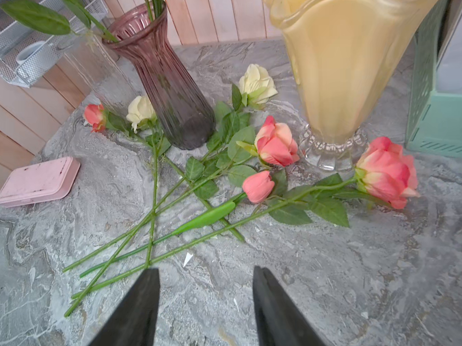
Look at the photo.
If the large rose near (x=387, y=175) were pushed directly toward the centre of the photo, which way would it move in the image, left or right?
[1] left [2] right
[1]
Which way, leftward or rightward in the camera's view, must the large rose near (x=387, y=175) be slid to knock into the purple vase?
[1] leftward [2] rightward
[1]
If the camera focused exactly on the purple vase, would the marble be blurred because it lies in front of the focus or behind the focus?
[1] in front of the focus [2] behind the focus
[1]
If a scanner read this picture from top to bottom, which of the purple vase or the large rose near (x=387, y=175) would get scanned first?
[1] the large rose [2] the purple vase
[2]
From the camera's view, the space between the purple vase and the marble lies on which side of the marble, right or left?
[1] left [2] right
[1]
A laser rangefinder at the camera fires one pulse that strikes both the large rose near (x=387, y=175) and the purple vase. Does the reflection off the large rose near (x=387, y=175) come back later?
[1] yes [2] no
[2]
